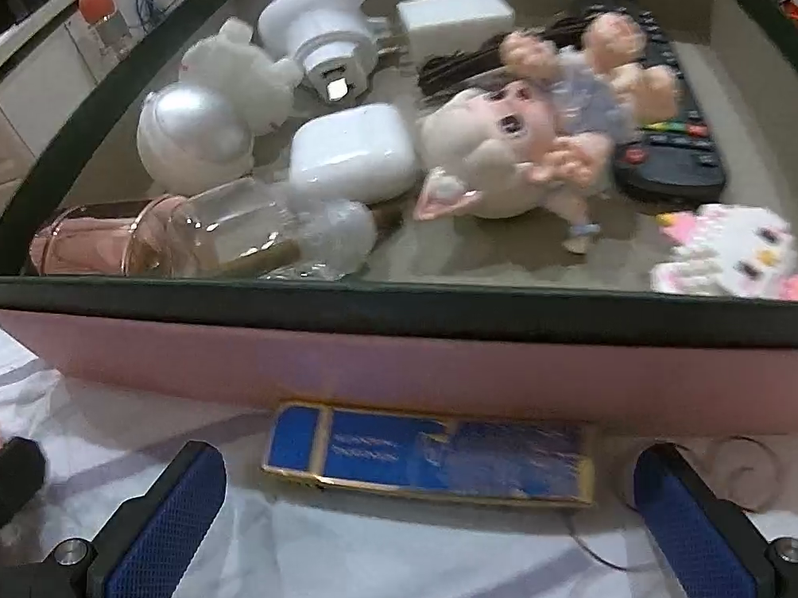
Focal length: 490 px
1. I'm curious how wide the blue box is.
about 0.019 m
